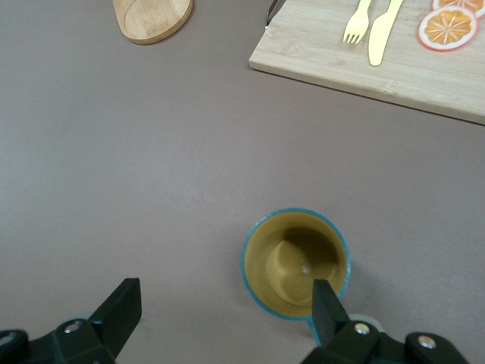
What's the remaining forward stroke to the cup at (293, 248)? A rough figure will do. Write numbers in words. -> One hundred fifty millimetres.
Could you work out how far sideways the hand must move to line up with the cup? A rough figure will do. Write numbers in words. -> Right: sixty-two millimetres.
